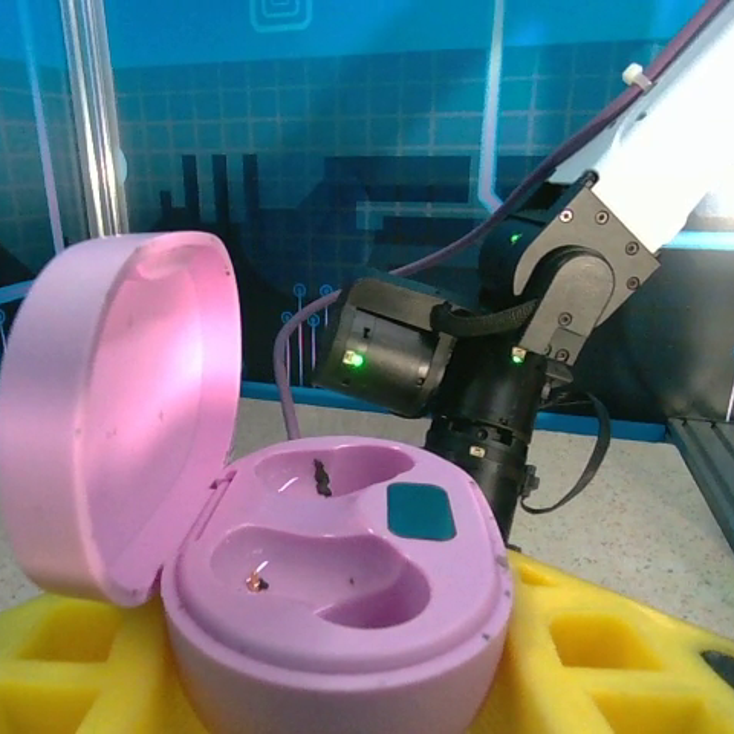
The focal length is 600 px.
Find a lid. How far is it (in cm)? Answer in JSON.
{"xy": [120, 393], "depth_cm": 7.0}
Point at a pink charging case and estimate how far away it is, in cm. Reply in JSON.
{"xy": [340, 603], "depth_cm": 6.4}
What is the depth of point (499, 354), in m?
0.317
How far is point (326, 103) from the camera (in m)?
0.696
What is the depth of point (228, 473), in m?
0.086
